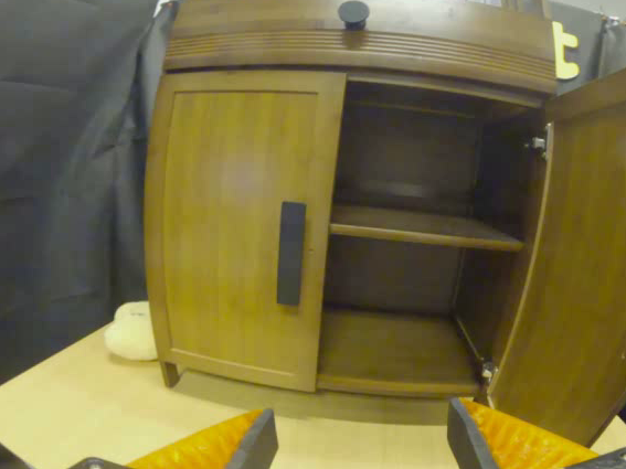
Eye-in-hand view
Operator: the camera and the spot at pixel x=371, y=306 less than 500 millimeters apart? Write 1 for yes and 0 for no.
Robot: 0
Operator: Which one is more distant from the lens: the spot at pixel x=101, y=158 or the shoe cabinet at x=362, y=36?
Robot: the spot at pixel x=101, y=158
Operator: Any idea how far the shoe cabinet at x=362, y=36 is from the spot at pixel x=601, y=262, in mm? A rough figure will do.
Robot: 451 millimeters
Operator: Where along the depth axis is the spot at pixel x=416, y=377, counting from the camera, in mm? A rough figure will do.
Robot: 597 millimeters
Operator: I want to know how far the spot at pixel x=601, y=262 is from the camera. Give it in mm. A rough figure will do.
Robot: 289 millimeters
